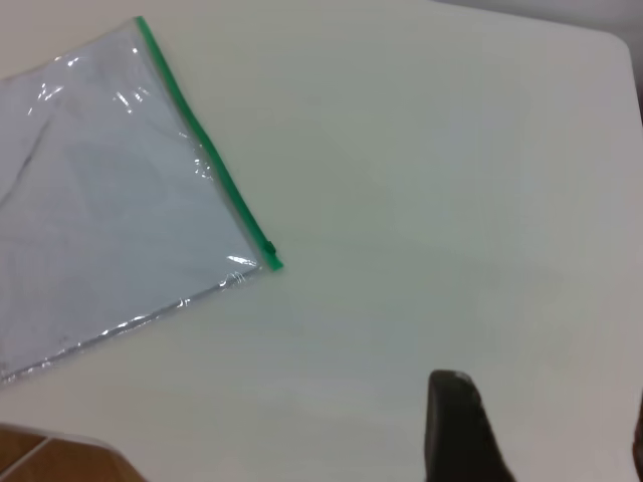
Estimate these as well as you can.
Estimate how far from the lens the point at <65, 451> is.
44.7 cm.
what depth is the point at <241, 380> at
48.0 cm.
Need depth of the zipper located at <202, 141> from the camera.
60.6 cm.
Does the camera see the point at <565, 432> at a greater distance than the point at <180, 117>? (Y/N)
N.
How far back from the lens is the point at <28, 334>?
48.9 cm.
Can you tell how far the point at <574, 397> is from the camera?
49.0 cm.
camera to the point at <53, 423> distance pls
45.5 cm.
